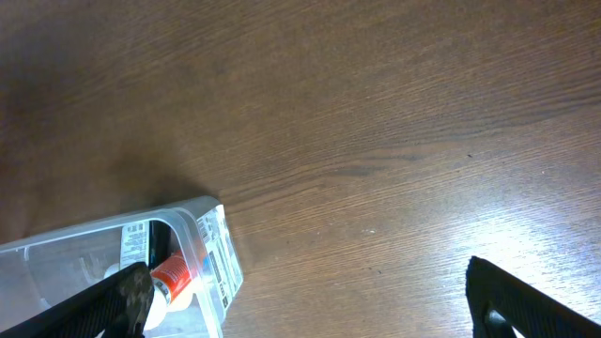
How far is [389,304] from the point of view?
0.32 m

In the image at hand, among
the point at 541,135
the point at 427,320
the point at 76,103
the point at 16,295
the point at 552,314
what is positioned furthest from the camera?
the point at 16,295

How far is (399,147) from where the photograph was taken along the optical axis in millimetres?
298

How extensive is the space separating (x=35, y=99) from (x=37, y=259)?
0.673 ft

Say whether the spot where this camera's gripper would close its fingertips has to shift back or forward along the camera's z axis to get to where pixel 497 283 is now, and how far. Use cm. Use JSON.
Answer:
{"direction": "back", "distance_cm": 1.9}

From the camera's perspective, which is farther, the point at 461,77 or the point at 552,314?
the point at 461,77

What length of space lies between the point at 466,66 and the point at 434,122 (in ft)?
0.19

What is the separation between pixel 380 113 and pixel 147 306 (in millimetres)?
261

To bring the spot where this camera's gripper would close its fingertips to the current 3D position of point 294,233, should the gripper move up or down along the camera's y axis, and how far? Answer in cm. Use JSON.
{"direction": "down", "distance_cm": 3.6}

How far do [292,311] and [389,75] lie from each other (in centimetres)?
27.3

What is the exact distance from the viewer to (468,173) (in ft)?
0.95

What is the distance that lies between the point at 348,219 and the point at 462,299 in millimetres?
229

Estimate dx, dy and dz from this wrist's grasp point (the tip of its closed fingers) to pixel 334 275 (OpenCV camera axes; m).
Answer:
(0.040, 0.082, 0.234)

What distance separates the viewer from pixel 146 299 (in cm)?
8.4

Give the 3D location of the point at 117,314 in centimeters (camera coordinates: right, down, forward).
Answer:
(-4.3, 3.5, 7.1)

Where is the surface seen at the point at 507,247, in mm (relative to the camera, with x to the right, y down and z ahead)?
(205, 78, 295)

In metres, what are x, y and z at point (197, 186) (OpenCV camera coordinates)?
(-0.111, 0.021, 0.339)

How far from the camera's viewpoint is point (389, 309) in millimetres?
325

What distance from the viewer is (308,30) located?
295 mm

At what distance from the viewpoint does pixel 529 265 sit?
295 millimetres

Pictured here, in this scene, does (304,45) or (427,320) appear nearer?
(304,45)

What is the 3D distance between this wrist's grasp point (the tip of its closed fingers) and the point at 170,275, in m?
0.18

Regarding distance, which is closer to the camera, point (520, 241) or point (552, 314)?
point (552, 314)

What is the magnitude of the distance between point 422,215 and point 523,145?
112mm

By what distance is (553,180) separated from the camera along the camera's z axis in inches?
11.01

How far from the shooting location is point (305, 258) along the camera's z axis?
0.33 m

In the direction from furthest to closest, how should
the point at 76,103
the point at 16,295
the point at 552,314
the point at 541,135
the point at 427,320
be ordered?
the point at 16,295 > the point at 76,103 > the point at 427,320 > the point at 541,135 > the point at 552,314
